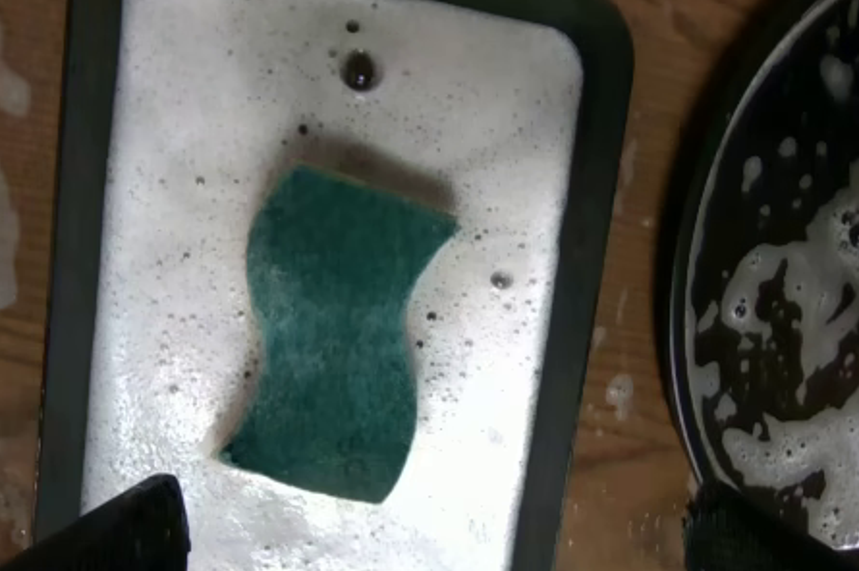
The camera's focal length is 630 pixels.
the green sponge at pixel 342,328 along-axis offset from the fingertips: 13cm
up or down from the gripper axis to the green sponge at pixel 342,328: down
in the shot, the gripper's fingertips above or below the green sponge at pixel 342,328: below
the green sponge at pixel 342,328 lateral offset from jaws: left: 3cm
